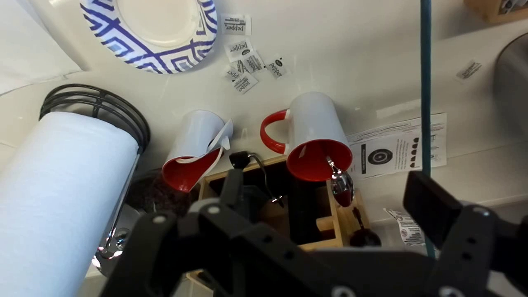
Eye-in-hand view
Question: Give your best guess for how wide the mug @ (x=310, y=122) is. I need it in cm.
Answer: 9.0

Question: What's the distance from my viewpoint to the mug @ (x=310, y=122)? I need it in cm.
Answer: 41.2

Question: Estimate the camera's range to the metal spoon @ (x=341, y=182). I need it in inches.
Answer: 16.4

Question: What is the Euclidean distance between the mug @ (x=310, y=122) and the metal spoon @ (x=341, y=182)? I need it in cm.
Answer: 9.4

